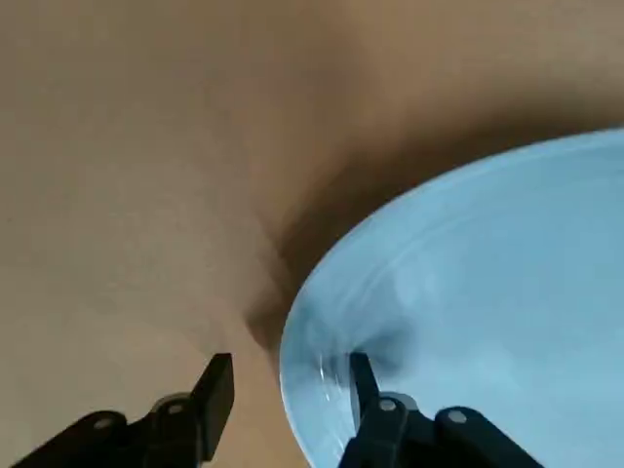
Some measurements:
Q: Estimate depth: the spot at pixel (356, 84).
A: Roughly 4.3 inches
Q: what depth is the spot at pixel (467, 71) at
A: Roughly 4.0 inches
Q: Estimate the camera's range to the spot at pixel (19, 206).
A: Roughly 5.9 inches
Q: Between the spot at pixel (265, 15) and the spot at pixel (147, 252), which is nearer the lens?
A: The spot at pixel (265, 15)
